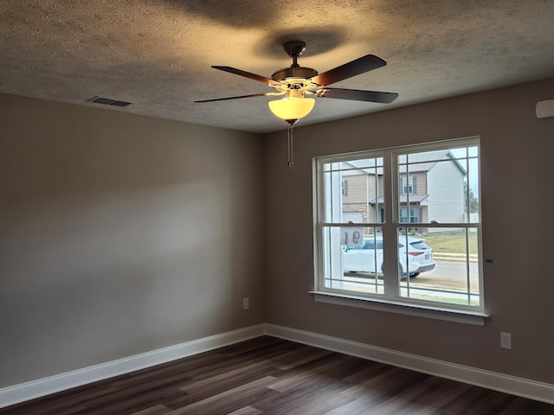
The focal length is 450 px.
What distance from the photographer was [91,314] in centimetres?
394

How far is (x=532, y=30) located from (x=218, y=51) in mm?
1756

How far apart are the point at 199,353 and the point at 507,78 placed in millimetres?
3756

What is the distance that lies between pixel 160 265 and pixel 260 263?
1.34 meters

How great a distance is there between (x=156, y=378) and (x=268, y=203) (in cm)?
232

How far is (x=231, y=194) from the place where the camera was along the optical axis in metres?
5.13

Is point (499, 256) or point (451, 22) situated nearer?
point (451, 22)

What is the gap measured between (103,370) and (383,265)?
2745 millimetres

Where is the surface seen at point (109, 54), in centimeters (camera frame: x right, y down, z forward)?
(-102, -93, 274)

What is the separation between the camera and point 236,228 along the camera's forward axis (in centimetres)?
517

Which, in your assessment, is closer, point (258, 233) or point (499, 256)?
point (499, 256)

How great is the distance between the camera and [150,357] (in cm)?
431

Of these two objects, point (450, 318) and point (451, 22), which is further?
point (450, 318)

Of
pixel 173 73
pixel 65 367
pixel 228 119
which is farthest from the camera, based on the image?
pixel 228 119

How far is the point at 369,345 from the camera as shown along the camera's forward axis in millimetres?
4422

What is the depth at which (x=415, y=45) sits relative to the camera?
2.67 metres

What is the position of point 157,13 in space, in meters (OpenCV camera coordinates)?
(-0.57, -0.94, 2.18)

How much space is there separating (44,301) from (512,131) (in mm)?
3971

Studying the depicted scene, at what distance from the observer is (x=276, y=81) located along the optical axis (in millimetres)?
2533

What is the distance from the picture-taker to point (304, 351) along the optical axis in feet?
15.4

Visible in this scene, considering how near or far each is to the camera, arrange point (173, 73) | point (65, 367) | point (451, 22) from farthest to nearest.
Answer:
1. point (65, 367)
2. point (173, 73)
3. point (451, 22)

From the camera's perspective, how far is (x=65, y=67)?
2967mm

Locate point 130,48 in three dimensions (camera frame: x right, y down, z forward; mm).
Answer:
(-862, -933, 2654)
